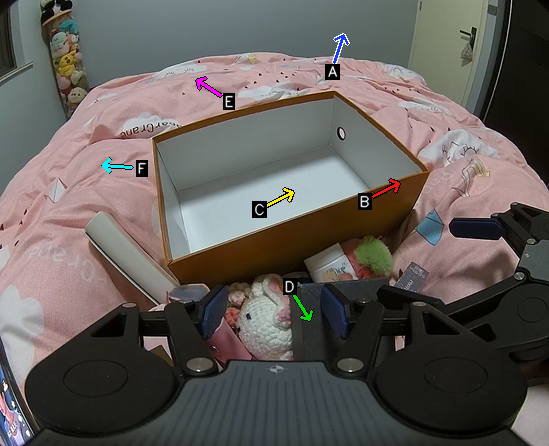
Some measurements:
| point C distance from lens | 39 centimeters. |
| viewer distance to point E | 59 centimeters. |
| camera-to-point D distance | 15 centimeters. |
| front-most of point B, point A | Point B. |
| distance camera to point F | 35 centimeters. |
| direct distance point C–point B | 18 centimeters. |
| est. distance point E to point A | 184 centimeters. |
